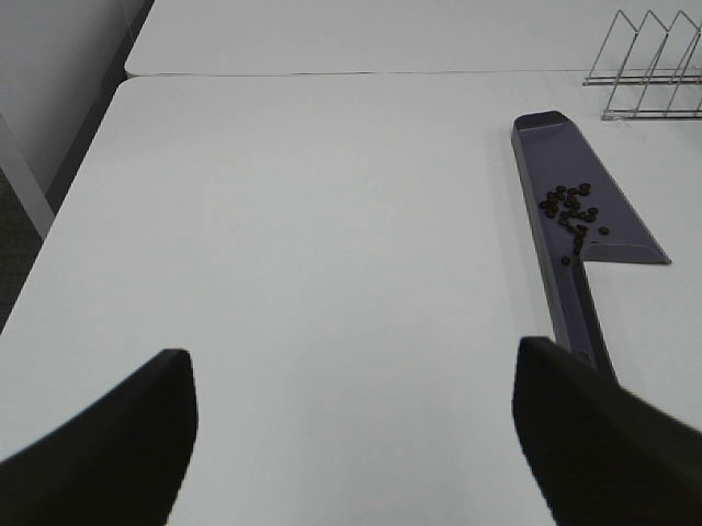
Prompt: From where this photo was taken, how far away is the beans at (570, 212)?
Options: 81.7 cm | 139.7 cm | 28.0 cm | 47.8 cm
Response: 47.8 cm

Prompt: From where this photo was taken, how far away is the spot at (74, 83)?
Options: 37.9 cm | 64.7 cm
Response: 64.7 cm

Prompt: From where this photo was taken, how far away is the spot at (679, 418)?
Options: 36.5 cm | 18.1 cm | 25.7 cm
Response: 36.5 cm

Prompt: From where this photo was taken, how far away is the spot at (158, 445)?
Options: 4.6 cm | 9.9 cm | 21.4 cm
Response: 9.9 cm

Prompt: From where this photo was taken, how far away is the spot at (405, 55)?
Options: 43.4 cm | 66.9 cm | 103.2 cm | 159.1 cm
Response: 66.9 cm

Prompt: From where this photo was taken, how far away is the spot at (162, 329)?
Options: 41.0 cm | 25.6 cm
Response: 41.0 cm

